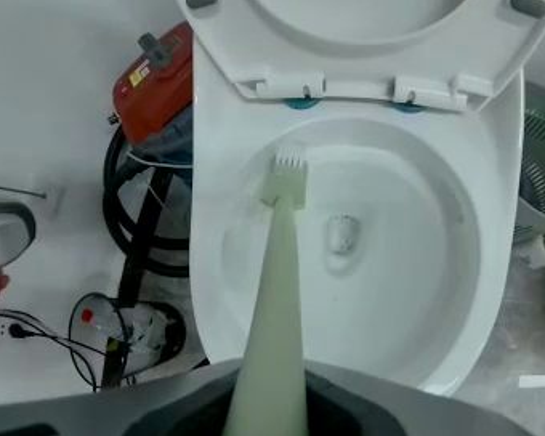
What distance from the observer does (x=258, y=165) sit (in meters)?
0.343

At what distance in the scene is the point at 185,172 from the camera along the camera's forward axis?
68.0cm

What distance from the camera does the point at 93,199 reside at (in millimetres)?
617

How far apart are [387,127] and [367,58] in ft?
0.297

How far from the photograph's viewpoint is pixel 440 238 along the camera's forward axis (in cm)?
29.5

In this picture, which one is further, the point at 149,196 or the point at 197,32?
the point at 149,196

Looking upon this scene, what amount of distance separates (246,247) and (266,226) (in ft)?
0.157

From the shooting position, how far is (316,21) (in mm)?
224

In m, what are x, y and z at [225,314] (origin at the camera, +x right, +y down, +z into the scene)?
(-0.062, 0.124, 0.293)

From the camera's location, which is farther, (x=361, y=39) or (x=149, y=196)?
(x=149, y=196)

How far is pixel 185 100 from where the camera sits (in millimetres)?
452

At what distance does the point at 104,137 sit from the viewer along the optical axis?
62.9 cm

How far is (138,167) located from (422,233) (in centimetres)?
65.2

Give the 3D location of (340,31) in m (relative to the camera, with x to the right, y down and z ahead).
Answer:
(0.071, -0.201, 0.224)

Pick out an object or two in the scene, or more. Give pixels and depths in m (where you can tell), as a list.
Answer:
- toilet brush (276, 274)
- toilet bowl (488, 274): 0.204 m

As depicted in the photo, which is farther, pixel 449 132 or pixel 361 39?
pixel 449 132

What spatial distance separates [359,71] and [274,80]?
0.343ft

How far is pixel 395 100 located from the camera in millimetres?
266
